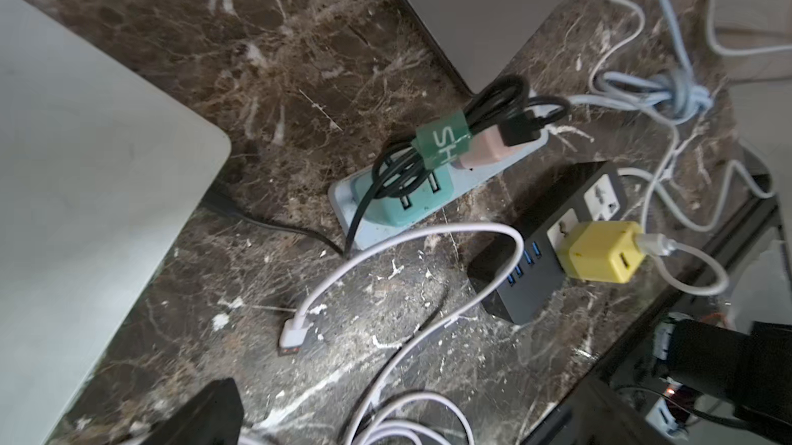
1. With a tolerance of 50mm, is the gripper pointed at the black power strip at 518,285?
no
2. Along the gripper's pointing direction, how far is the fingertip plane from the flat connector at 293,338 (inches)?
Approximately 4in.
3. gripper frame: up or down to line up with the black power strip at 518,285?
The gripper should go down.
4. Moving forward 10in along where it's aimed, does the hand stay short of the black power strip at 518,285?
no
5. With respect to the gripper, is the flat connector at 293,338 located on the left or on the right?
Should be left.
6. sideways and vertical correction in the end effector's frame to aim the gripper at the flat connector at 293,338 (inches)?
You'd move 3in left and 3in down.
